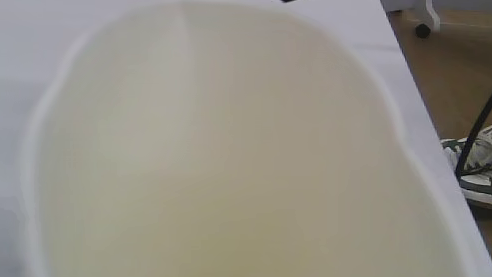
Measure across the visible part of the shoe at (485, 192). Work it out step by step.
Actual span ≈ 7.8 cm
Edge pixels: (485, 171), (485, 207)
Apparent span = 207 - 171 = 36 px
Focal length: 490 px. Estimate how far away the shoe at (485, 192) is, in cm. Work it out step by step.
Depth = focal length × actual span / apparent span = 490 × 7.8 / 36 = 106.2 cm
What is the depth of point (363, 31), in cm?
35.6
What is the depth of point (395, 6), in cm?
170.2
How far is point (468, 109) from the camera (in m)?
1.375
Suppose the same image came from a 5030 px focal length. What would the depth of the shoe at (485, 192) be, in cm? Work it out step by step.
Depth = focal length × actual span / apparent span = 5030 × 7.8 / 36 = 1089.8 cm
